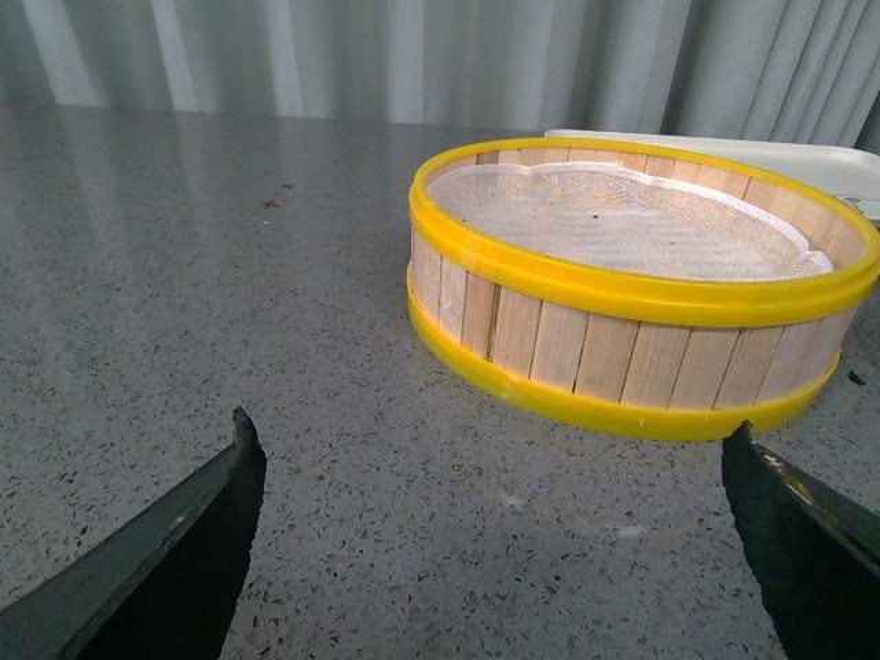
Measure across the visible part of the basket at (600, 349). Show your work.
Actual size ≈ 18.2 cm
Edges: (412, 261), (851, 318)
Size in the image = √((851 − 412)² + (318 − 261)²) = 443 px
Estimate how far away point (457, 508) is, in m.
0.183
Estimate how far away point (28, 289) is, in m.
0.301
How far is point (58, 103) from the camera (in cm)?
75.2
